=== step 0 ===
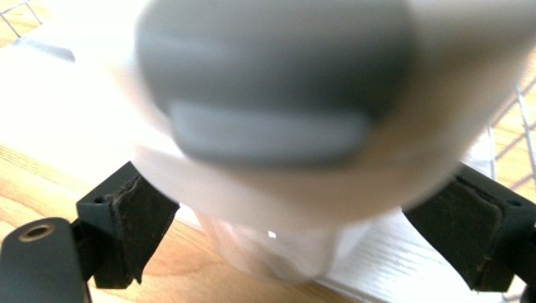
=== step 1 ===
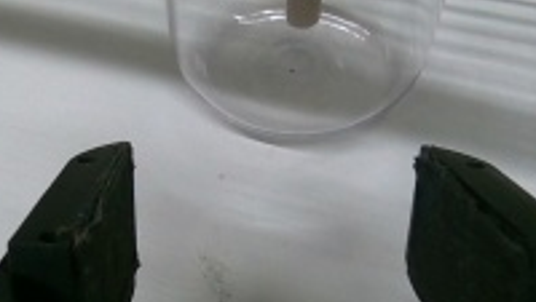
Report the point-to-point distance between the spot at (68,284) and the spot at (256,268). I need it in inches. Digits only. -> 2.9
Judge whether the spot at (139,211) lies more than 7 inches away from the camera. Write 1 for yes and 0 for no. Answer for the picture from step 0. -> 0
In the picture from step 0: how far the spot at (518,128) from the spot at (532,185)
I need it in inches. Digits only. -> 1.8
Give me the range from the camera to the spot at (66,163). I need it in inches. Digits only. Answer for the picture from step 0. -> 6.5
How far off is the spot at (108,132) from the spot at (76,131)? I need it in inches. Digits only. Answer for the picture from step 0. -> 0.9
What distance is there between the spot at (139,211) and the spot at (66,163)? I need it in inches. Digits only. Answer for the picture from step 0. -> 5.1
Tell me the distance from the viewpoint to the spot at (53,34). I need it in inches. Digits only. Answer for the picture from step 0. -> 10.2
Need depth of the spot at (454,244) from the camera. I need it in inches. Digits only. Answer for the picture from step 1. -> 3.6
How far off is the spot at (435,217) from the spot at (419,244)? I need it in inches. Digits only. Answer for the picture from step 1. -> 0.3
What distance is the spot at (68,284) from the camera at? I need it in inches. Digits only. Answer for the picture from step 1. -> 2.8
